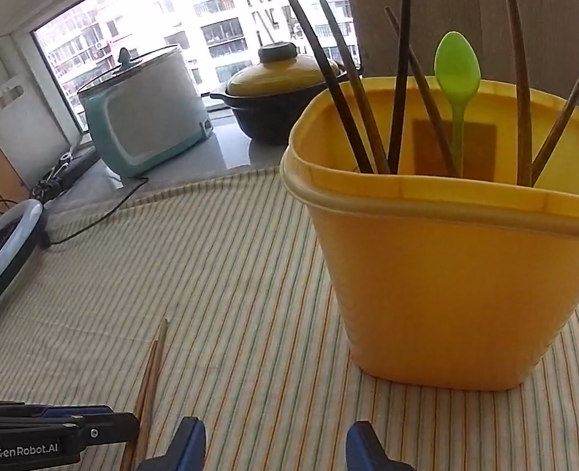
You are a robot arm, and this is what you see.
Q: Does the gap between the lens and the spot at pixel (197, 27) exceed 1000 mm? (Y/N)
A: N
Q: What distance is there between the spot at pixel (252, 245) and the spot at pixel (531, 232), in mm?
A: ~243 mm
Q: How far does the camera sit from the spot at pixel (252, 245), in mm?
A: ~315 mm
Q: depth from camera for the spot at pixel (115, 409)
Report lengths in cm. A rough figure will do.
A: ~22 cm
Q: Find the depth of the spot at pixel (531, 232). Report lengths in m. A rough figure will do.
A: ~0.09 m
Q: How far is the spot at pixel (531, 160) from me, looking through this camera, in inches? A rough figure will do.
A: ~6 in
